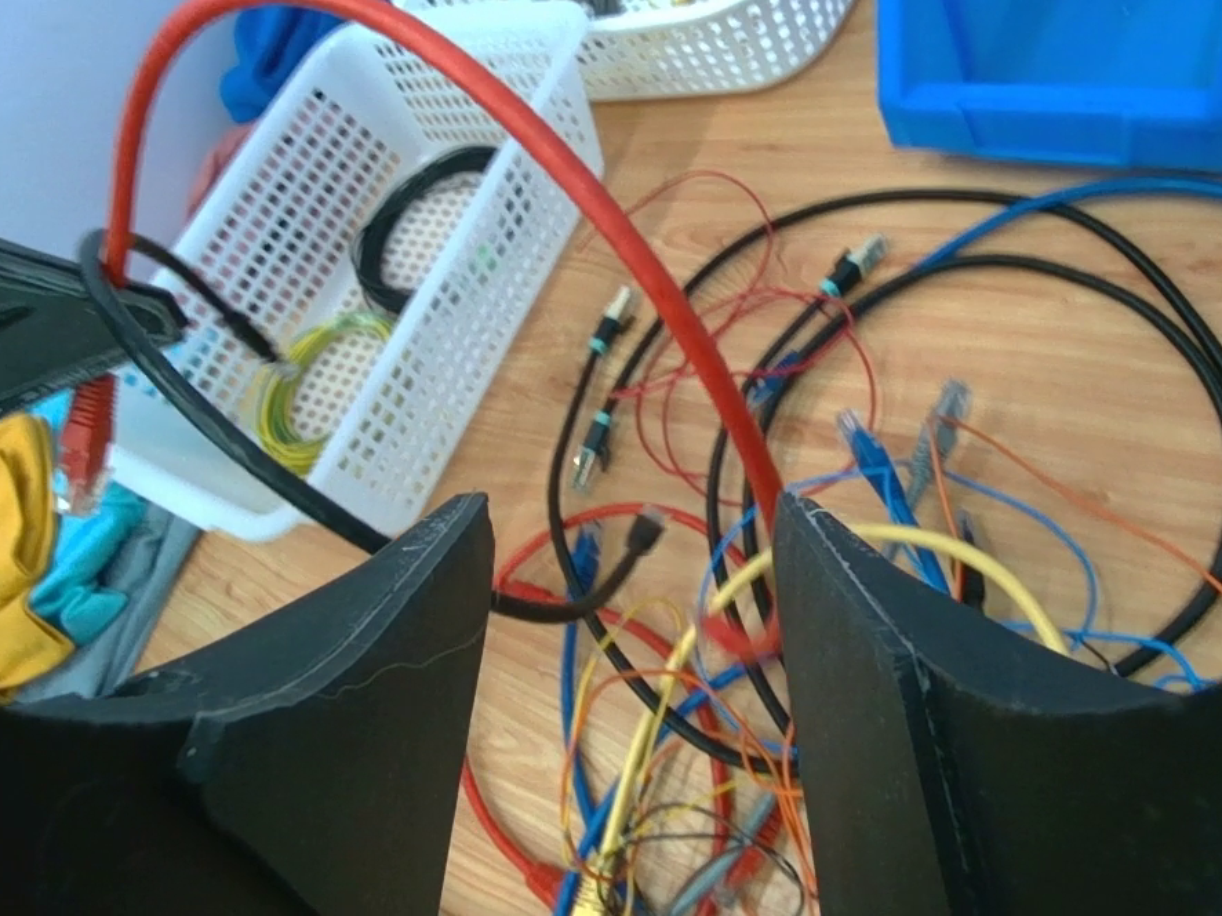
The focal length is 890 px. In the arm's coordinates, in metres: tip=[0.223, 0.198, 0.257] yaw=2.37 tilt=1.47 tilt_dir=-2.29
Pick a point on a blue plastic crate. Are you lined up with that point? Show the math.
Blue plastic crate: at (1105, 44)
Where the gripper would land if lowered straight down: (932, 779)
Gap right in the picture ≈ 0.150 m
Gap up in the picture ≈ 0.337 m
Picture right, in the arm's axes = (cos(yaw), sin(yaw)) = (cos(2.37), sin(2.37)) = (-0.717, 0.697)
Picture up, in the arm's axes = (-sin(yaw), cos(yaw)) = (-0.697, -0.717)
Move = gap right × picture right + gap up × picture up = 0.150 × (-0.717, 0.697) + 0.337 × (-0.697, -0.717) = (-0.342, -0.137) m
Goal = tip + move = (0.223, 0.198) + (-0.342, -0.137) = (-0.119, 0.061) m
Length of the move = √((-0.342)² + (-0.137)²) = 0.368 m
Lined up (within 0.02 m)? 0.368 ≥ 0.02, so no
